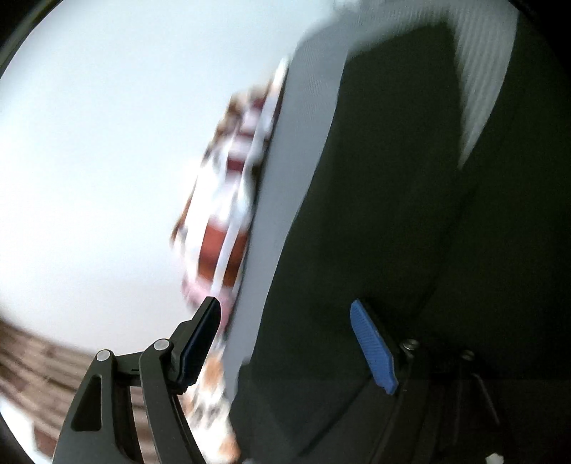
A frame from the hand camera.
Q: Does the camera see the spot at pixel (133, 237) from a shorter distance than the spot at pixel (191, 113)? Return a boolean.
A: False
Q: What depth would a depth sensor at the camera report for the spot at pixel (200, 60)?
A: Around 370mm
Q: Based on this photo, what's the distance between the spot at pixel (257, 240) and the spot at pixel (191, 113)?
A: Around 365mm
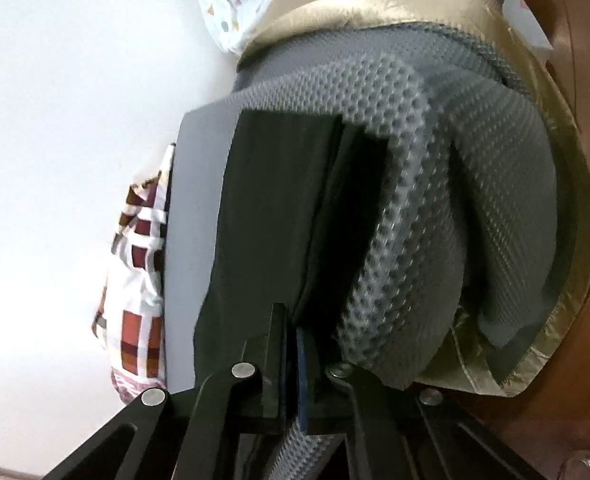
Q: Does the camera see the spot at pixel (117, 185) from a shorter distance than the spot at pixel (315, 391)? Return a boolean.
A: False
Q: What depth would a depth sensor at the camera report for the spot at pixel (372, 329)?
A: Around 97mm
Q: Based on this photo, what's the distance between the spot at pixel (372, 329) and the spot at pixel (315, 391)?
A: Around 34mm
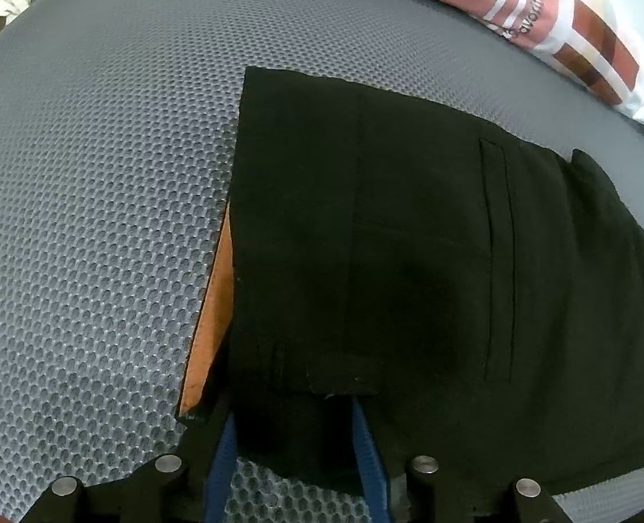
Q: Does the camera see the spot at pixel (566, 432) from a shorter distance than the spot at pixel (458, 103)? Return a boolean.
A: True
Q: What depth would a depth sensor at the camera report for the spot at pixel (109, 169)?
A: Around 154mm
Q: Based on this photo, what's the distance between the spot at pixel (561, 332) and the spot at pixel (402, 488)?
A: Around 139mm
